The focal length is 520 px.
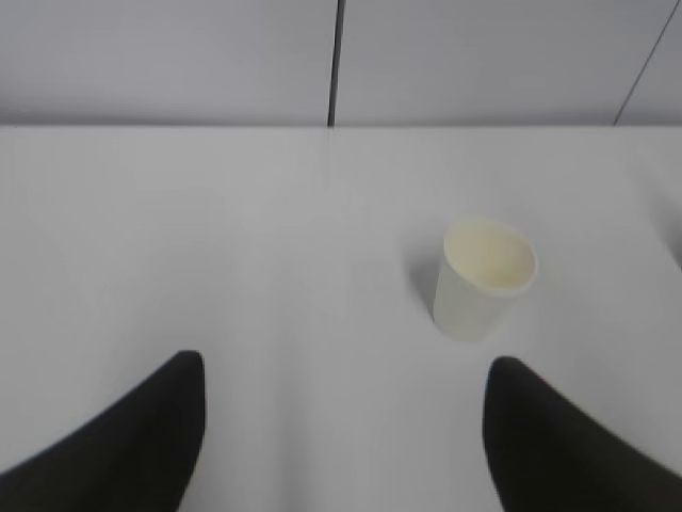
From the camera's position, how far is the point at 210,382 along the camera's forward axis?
39.6cm

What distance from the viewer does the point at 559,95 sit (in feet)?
2.230

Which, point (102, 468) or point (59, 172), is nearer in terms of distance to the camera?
point (102, 468)

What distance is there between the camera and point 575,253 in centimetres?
52.4

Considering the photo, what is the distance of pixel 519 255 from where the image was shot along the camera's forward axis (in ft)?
1.360

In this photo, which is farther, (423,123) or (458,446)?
(423,123)

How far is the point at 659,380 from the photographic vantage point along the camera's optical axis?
43.0 cm

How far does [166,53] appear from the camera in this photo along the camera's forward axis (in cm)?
57.8

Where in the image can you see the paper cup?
(485,280)

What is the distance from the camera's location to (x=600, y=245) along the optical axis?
53.5 cm

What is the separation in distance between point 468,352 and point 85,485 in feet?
1.291

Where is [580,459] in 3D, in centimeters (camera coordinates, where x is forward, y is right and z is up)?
(7.9, 3.6, -3.3)

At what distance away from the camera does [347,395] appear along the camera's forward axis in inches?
15.65

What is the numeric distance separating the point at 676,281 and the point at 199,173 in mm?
489

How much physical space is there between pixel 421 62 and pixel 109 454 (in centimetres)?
60.5

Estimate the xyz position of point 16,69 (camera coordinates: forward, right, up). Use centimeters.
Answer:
(57.5, -35.3, 18.3)

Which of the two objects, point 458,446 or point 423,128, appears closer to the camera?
point 458,446

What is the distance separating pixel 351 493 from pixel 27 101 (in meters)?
0.550
